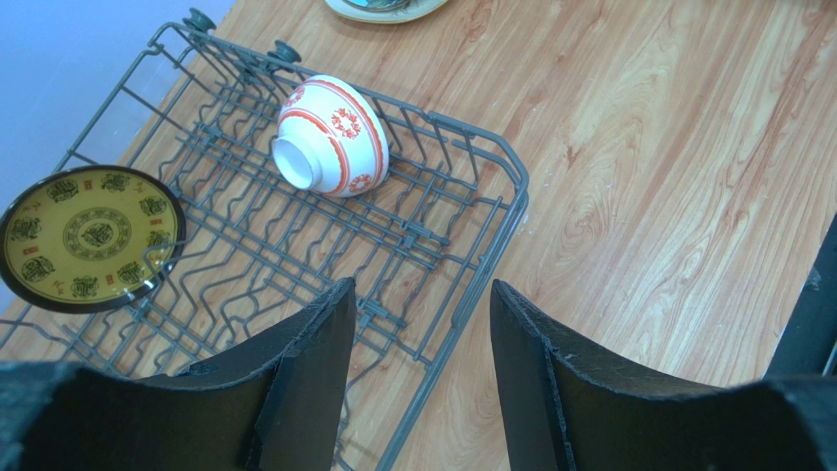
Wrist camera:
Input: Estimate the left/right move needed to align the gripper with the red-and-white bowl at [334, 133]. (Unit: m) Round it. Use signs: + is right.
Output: -0.07
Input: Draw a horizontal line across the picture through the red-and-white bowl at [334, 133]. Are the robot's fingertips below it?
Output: yes
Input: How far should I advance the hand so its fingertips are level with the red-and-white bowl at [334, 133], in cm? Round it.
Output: 20
